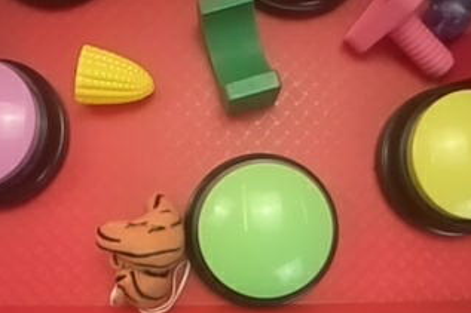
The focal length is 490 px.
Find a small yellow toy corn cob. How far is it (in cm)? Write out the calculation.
Position in the image: (112, 76)
Edge pixels: (76, 74), (150, 74)
Size in the image = 150 − 76 = 74 px
Real size ≈ 4.0 cm
Distance = focal length × real size ÷ size in the image = 490 × 4.0 ÷ 74 = 26.5 cm
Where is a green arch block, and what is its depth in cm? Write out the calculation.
Position in the image: (235, 46)
Edge pixels: (210, 59), (261, 43)
Size in the image = √((261 − 210)² + (59 − 43)²) = 53 px
Real size ≈ 3.1 cm
Distance = focal length × real size ÷ size in the image = 490 × 3.1 ÷ 53 = 28.7 cm
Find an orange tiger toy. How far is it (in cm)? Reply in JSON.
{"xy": [146, 252], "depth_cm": 24.5}
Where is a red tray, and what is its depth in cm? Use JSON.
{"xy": [55, 290], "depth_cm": 28.5}
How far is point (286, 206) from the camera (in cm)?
25.8
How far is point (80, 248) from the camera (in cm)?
28.5
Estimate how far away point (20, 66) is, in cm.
27.2
